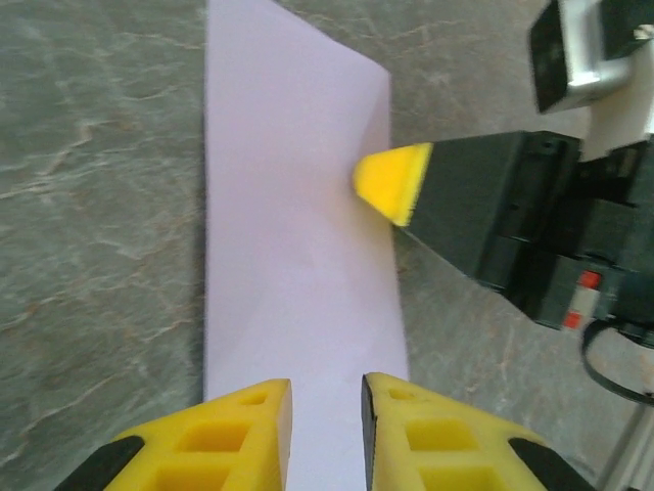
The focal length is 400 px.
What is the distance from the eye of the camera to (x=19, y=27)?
0.109m

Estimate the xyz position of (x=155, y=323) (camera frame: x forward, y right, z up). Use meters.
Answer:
(0.123, -0.051, -0.024)

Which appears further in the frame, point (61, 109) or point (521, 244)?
point (521, 244)

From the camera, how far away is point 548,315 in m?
0.132

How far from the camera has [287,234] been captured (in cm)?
16.1

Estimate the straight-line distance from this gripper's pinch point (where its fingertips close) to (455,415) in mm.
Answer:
33

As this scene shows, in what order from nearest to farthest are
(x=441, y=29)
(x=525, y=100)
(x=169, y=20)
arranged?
(x=169, y=20) < (x=441, y=29) < (x=525, y=100)

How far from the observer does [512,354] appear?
27.7 centimetres

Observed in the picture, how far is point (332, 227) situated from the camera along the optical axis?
0.581ft

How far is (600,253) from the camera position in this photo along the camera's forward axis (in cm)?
12.6

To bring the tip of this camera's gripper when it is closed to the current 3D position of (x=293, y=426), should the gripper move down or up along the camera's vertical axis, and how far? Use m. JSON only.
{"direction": "down", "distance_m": 0.033}

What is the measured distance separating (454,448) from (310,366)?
0.310 ft

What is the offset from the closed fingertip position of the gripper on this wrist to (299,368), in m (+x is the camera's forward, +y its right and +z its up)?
(0.063, -0.010, -0.013)

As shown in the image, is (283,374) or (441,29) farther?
(441,29)

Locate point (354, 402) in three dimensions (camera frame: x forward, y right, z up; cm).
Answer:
(17.3, 1.4, -6.7)

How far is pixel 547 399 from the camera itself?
0.305 meters

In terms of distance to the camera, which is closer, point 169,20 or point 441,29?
point 169,20

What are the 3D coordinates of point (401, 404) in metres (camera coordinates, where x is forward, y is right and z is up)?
(0.074, 0.015, -0.029)

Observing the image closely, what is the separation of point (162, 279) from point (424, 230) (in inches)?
3.86

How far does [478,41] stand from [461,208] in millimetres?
212

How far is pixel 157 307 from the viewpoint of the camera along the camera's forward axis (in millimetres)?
124

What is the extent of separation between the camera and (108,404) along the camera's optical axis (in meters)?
0.112

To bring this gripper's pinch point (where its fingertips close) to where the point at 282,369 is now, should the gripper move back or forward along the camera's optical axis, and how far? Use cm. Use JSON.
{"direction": "forward", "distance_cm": 5.8}

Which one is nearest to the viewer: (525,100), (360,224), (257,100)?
(257,100)

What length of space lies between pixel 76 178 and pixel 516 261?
0.505ft

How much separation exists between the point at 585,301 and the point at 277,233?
109 millimetres

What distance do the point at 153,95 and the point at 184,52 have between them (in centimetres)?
2.2
